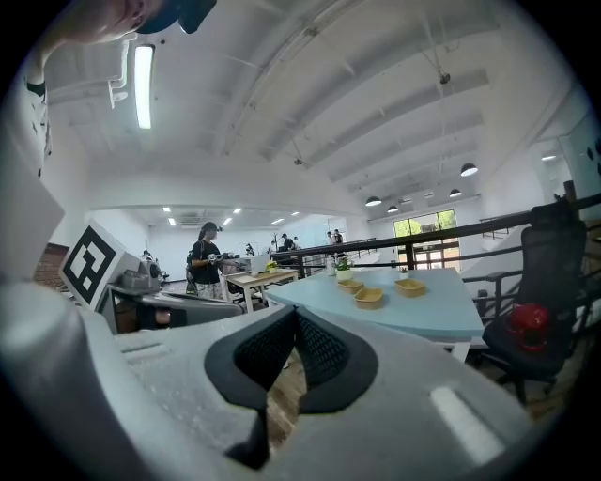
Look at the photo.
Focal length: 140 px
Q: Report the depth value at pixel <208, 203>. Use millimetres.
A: 2624 mm
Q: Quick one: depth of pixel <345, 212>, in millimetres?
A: 5579 mm
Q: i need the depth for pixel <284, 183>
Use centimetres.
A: 391 cm
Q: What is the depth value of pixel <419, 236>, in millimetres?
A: 936 mm
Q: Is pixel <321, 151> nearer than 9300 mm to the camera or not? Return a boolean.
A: True
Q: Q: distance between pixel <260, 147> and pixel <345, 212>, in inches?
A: 156 in
